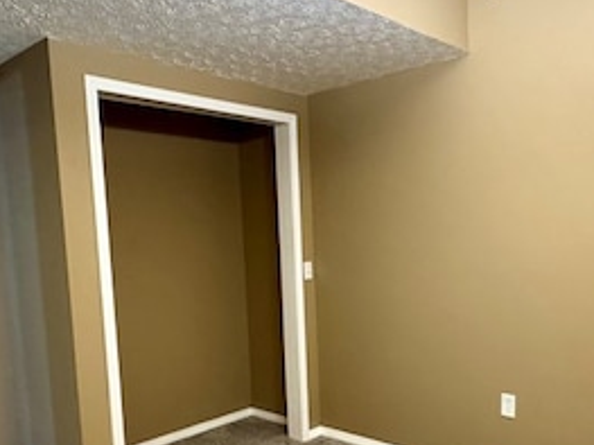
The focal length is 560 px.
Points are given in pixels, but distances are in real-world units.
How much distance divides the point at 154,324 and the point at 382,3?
2.40 m

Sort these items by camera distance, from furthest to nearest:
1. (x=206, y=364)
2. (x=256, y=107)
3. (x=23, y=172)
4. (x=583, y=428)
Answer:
1. (x=206, y=364)
2. (x=256, y=107)
3. (x=23, y=172)
4. (x=583, y=428)

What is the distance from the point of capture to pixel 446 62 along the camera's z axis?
2.95 m

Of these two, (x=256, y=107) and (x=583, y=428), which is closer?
(x=583, y=428)

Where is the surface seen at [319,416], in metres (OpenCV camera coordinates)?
(0.16, 1.29, 3.55)

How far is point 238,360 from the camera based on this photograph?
4.09 meters

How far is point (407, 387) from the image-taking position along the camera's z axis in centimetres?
309

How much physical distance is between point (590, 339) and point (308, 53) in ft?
6.14

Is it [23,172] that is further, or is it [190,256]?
[190,256]

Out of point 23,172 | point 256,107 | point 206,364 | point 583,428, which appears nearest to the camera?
point 583,428

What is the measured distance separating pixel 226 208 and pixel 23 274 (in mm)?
1538

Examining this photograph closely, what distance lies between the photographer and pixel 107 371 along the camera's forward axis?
2.62 meters

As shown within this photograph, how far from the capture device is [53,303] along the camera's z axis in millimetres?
2676

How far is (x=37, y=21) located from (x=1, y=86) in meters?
0.70

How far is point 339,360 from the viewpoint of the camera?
3.45 meters

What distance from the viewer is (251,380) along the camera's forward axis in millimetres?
4154

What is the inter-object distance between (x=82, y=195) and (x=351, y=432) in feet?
6.81

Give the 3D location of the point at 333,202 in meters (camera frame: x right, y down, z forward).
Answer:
(0.24, -0.09, 3.47)

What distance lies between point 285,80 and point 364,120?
1.62 feet

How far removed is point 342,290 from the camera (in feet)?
11.2

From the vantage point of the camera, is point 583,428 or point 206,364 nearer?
point 583,428

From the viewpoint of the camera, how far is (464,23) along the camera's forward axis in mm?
2832

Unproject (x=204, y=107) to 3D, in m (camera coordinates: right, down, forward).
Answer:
(-0.46, -0.56, 3.08)
